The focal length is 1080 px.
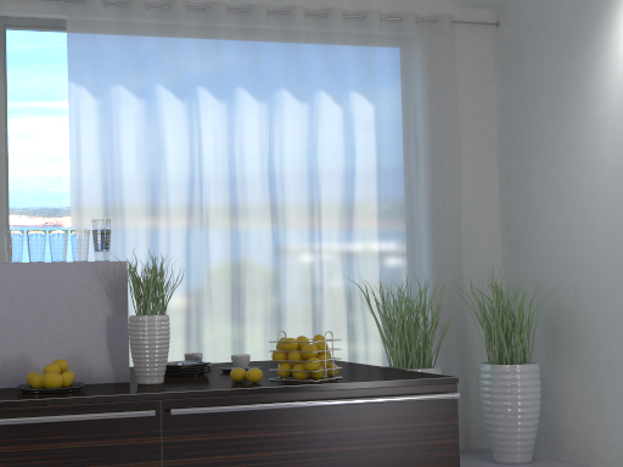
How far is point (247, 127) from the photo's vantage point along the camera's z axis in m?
7.30

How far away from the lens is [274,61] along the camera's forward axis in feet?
24.3

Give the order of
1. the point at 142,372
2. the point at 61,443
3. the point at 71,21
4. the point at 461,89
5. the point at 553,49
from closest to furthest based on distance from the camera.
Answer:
the point at 61,443
the point at 142,372
the point at 71,21
the point at 553,49
the point at 461,89

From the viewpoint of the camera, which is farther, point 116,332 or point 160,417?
point 116,332

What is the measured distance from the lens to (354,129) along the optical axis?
7.62m

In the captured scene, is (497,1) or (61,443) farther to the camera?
(497,1)

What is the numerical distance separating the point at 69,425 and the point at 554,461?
15.3 feet

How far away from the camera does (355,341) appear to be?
295 inches

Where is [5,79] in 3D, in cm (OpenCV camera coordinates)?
(-199, -100, 688)

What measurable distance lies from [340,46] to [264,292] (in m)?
1.79

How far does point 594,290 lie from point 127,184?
3.06 m

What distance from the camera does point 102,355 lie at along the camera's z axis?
12.8 feet

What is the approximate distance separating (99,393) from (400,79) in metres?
4.72

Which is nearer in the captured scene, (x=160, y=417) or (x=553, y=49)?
(x=160, y=417)

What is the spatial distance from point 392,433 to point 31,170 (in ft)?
12.9

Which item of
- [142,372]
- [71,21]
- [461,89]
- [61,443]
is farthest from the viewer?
[461,89]

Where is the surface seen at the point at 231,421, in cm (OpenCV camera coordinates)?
(-27, 63, 357)

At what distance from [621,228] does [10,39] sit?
404 centimetres

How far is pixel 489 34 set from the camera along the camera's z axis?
319 inches

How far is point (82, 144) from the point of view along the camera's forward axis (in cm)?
688

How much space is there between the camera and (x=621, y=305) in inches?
267

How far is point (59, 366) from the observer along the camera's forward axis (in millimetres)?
3604

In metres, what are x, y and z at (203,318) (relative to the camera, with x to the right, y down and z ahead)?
(-0.72, 0.56, 7.12)
